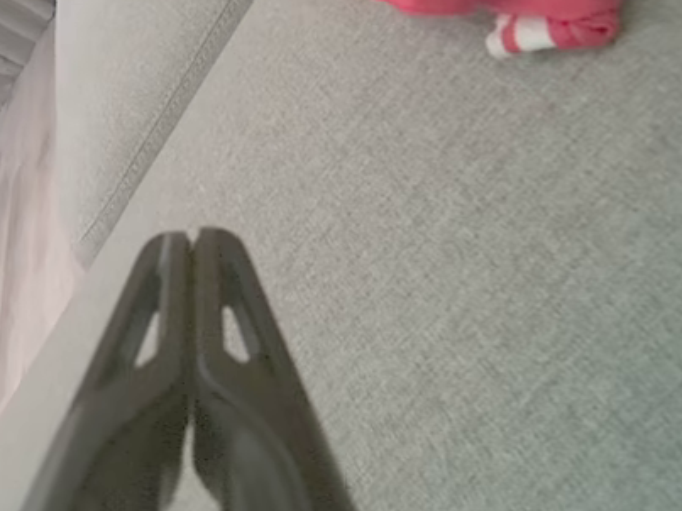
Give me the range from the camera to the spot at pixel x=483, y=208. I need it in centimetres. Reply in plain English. The spot at pixel x=483, y=208 sits 20.6 centimetres from the camera.
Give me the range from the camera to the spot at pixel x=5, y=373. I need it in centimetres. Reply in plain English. The spot at pixel x=5, y=373 sits 191.8 centimetres from the camera.
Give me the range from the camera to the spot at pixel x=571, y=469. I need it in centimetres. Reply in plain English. The spot at pixel x=571, y=469 sits 16.8 centimetres from the camera.
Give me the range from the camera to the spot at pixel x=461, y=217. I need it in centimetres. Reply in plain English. The spot at pixel x=461, y=217 sits 21.1 centimetres from the camera.
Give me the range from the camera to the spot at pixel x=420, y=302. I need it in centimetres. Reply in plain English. The spot at pixel x=420, y=302 sits 21.1 centimetres from the camera.
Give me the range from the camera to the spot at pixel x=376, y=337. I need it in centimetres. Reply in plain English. The spot at pixel x=376, y=337 sits 21.8 centimetres from the camera.
